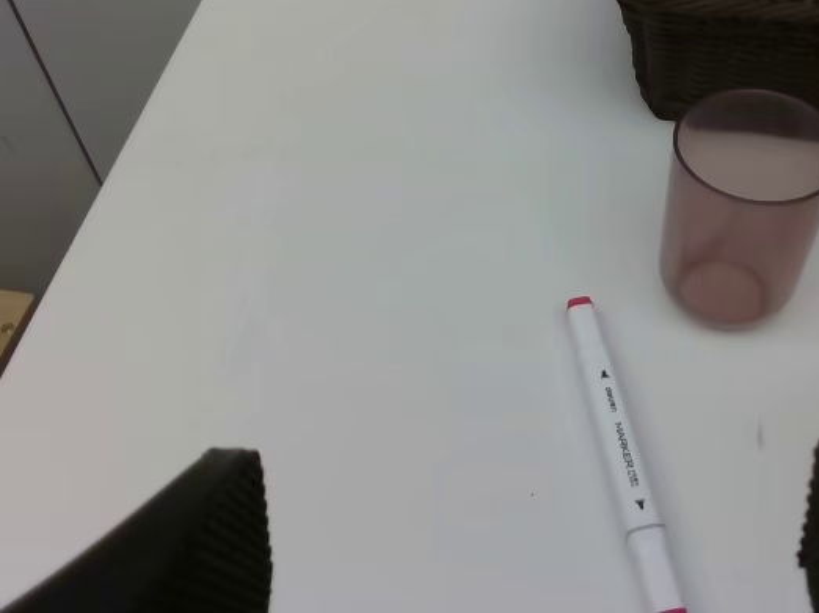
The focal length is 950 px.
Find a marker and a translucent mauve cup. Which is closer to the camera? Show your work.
Marker: pixel (644, 527), depth ≈ 33.7 cm
Translucent mauve cup: pixel (758, 162), depth ≈ 37.1 cm
Comparison: 33.7 < 37.1
Closer to the camera: marker
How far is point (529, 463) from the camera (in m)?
0.368
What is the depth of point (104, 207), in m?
0.460
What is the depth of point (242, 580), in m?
0.098
